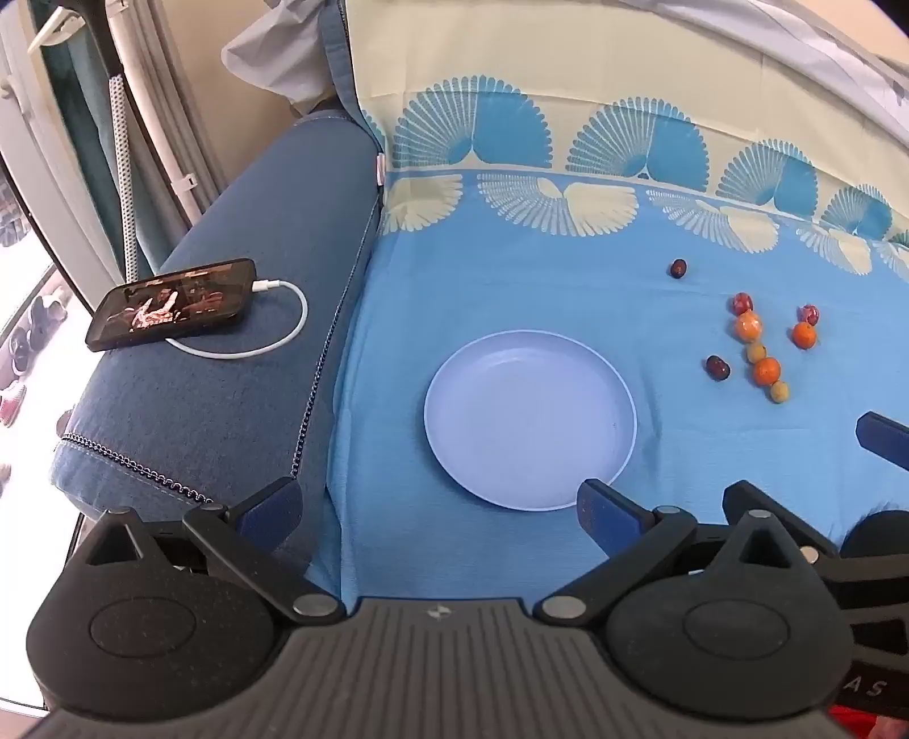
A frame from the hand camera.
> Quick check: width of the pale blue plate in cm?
19.9
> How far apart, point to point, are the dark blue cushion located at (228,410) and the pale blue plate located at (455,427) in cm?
20.2
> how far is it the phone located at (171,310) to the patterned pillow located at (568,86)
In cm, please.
63.3
